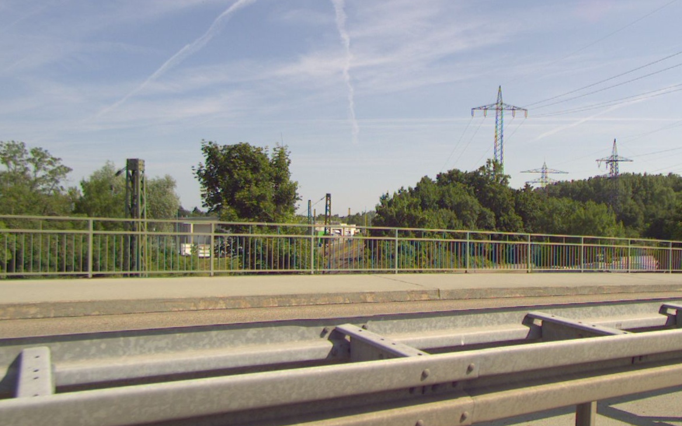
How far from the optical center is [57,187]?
59.5 metres

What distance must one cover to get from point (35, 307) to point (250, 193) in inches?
353

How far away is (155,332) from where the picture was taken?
743cm

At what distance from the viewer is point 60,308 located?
913cm

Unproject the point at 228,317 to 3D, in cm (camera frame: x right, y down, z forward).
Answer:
(-171, 153, 885)

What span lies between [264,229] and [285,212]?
2.23 metres

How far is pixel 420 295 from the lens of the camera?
1224 centimetres

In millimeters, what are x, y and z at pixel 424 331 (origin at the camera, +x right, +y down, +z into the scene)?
(1152, 1560, 7765)

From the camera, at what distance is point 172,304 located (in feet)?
32.1

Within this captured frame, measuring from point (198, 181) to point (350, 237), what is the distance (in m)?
6.66

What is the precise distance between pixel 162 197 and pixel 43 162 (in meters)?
21.1

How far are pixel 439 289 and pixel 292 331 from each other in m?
5.61

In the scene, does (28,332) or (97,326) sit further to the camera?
(97,326)

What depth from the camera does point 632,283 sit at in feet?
51.5

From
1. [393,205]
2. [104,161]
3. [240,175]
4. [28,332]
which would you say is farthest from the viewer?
[104,161]

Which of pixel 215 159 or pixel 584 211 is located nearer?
pixel 215 159

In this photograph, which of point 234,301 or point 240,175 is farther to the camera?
point 240,175

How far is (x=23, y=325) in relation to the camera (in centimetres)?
794

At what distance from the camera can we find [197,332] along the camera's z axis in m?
7.51

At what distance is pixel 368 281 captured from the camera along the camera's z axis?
1247 cm

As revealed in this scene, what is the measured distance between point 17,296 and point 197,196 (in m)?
9.30

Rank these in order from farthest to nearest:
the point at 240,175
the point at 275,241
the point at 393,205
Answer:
the point at 393,205
the point at 240,175
the point at 275,241

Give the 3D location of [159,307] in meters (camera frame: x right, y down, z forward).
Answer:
(-3.00, 1.52, 9.63)
